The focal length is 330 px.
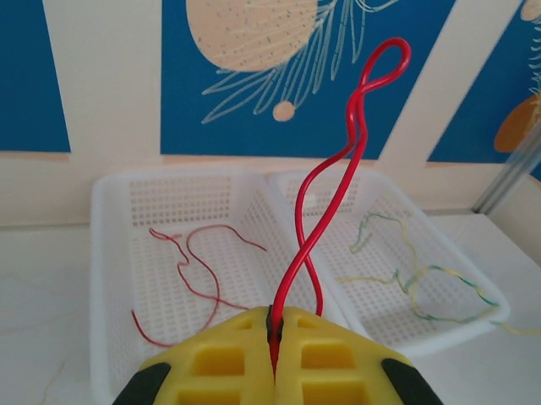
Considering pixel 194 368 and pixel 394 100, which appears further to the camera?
pixel 394 100

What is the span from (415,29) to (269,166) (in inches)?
12.42

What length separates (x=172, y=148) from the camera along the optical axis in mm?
521

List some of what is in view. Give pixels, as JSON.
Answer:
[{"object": "red cable", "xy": [283, 291]}]

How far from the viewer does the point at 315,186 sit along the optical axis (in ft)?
2.07

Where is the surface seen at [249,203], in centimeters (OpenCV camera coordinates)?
(-3.7, 0.3, 58.7)

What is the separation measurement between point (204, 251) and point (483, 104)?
60.2cm

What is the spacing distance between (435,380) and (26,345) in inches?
20.98

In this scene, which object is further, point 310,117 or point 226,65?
point 310,117

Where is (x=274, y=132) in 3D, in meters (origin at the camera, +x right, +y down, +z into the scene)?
(0.005, -0.116, 0.556)

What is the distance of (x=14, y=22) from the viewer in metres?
0.36

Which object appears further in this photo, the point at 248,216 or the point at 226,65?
the point at 248,216

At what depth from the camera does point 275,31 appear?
0.45 m

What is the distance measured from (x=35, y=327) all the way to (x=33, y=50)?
0.33m

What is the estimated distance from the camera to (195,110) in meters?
0.49

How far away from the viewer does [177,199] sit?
547 millimetres

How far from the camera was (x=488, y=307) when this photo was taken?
0.48 m

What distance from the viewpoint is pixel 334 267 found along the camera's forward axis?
578 mm
